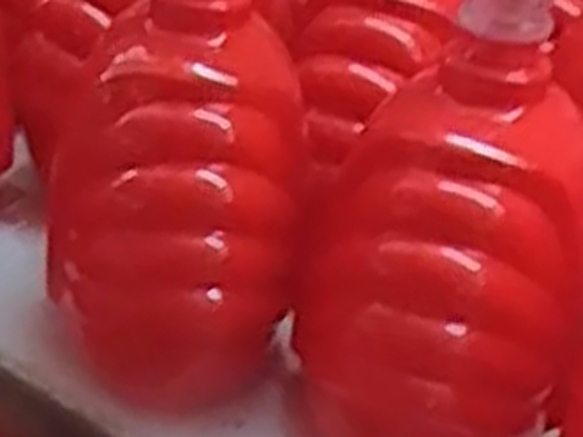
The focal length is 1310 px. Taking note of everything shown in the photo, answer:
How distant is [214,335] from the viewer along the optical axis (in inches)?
17.49

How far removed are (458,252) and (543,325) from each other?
0.035m

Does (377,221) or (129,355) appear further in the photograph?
(129,355)

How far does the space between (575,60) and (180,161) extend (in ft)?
0.590

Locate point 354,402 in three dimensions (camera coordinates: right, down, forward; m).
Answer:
(0.020, 0.058, 0.422)

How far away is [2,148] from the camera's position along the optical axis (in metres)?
0.535

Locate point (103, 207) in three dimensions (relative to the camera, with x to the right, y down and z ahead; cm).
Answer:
(-6.3, -0.4, 43.4)

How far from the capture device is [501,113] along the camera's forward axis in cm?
40.4

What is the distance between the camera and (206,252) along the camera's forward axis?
42.7 cm

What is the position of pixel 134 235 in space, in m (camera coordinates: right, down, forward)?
(-0.052, 0.006, 0.430)

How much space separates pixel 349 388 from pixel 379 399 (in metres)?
0.012

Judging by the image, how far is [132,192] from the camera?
0.426 metres

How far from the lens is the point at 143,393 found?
17.87 inches

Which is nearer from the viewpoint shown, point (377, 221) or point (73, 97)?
point (377, 221)

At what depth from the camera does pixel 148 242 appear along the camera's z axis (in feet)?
1.401

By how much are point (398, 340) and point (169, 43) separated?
125 millimetres

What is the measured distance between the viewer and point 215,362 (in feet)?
1.483

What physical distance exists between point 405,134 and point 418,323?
0.058m

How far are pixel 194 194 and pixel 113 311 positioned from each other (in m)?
0.055

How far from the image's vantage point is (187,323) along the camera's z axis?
1.437 ft
